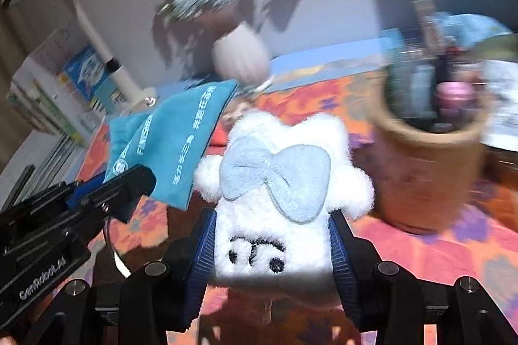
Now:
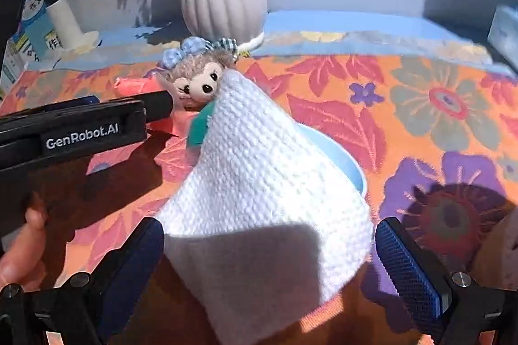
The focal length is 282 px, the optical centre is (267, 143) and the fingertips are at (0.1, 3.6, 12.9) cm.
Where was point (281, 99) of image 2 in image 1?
[283, 117]
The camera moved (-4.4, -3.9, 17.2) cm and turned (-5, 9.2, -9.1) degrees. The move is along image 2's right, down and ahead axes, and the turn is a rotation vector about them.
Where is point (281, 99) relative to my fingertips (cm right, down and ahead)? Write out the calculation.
Match in image 1: (283, 117)
Lens distortion: small
Without the rotation = (283, 117) rotated by (5, -9.2, 9.1) degrees = (244, 91)
Disparity in x = 244 - 281 = -37 px
Pixels from centre = 244 - 267 = -23 px
Depth = (focal length * move right - pixels from centre * move ahead) / disparity = (282 * (-4.4) - (-23) * 17.2) / (-37) = (-1240.8 - (-395.6)) / (-37) = -845.2 / (-37) = 22.8 cm
Right of the camera = (x - centre x) * depth / focal length = (281 - 267) * 22.8 / 282 = 1.1 cm
Down from the camera = (y - centre y) * depth / focal length = (99 - 143) * 22.8 / 282 = -3.6 cm
From the fingertips = (right, down, depth) - fingertips = (1.1, -3.6, 22.8) - (0.1, 3.6, 12.9) = (1.0, -7.2, 9.9) cm
Between the fingers? no
